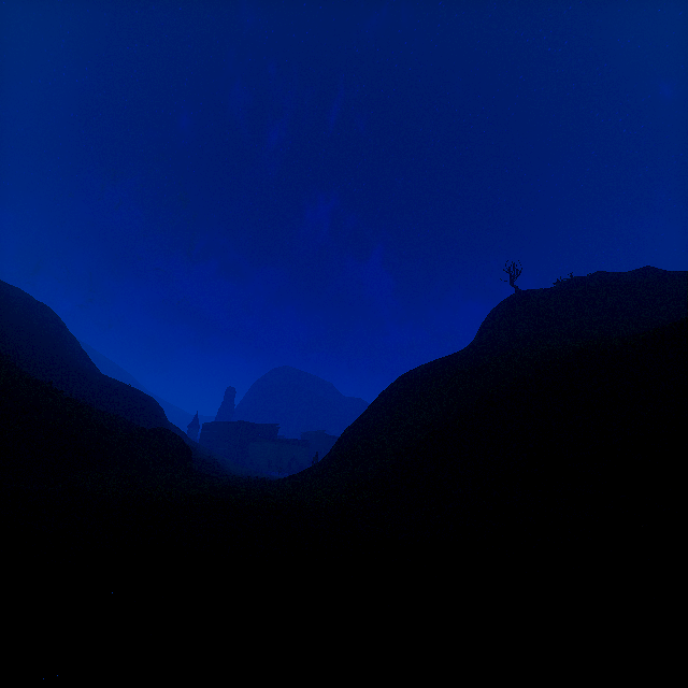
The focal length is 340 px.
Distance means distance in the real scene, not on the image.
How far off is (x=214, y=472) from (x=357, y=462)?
2319cm

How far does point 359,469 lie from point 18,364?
34.0 metres

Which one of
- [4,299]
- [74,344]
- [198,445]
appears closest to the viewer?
[4,299]

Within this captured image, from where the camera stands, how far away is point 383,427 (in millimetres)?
24969

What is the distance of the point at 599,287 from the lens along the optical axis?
103ft

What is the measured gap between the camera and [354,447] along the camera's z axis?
982 inches

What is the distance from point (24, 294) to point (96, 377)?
74.0 ft

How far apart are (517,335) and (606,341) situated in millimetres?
13180

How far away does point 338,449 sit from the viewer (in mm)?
26828

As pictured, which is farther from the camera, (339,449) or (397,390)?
(397,390)

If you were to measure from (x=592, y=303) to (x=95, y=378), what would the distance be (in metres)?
54.8

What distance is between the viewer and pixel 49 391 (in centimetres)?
2069

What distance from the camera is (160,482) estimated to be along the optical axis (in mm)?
17312

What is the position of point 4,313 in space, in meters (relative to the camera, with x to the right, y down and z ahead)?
(-41.10, -3.71, 41.69)

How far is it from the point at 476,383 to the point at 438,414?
2954 mm

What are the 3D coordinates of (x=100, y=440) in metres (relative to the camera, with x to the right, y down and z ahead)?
(-12.32, 4.87, 17.41)

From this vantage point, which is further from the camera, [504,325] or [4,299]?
[4,299]

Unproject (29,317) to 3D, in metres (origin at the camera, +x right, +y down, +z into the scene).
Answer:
(-40.76, -3.41, 44.59)

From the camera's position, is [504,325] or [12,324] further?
[12,324]

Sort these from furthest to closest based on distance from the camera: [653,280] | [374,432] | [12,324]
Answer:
[12,324] → [653,280] → [374,432]

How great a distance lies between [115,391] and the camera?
43250 millimetres

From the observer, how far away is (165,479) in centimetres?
1823

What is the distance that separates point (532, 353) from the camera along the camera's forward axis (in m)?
20.7
